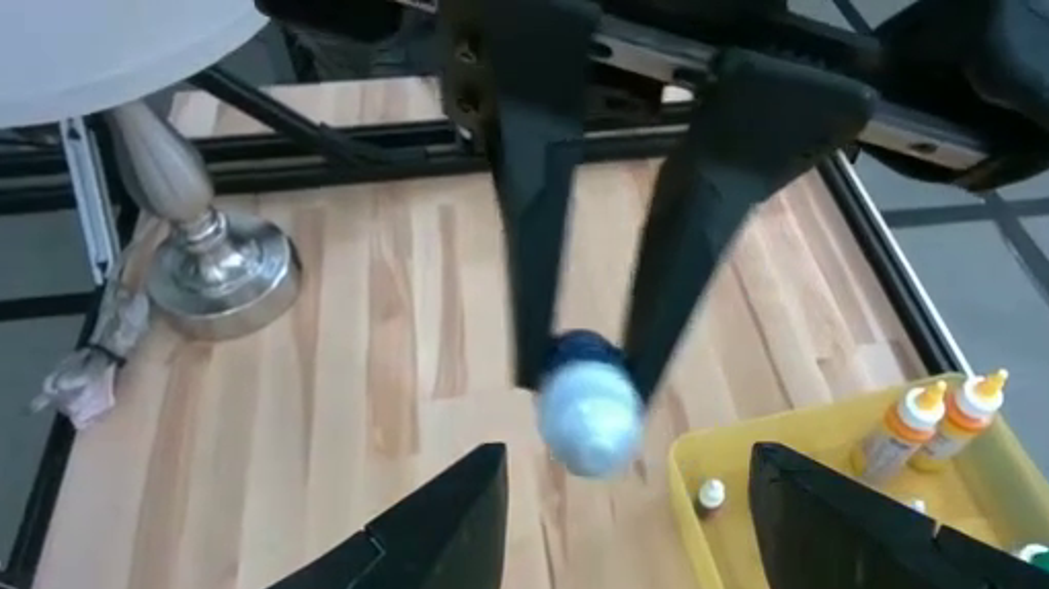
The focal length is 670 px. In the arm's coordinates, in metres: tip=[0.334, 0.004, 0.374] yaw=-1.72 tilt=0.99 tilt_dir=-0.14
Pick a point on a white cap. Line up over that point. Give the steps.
White cap: pixel (588, 411)
Spot straight below the gripper: (642, 477)
Error right in the image: about -0.008 m
Error up in the image: about 0.009 m
Image right, in the arm's axes = (cos(yaw), sin(yaw)) = (cos(-1.72), sin(-1.72)) = (-0.149, -0.989)
Image up, in the arm's axes = (-sin(yaw), cos(yaw)) = (0.989, -0.149)
Move = error right * image right + error up * image up = -0.008 * (-0.149, -0.989) + 0.009 * (0.989, -0.149) = (0.010, 0.007) m
New position = tip + move = (0.334, 0.004) + (0.010, 0.007) = (0.344, 0.011) m
Length of the move = sqrt(0.010^2 + 0.007^2) = 0.012 m
Lined up already (within 0.02 m)? 0.012 < 0.02, so yes
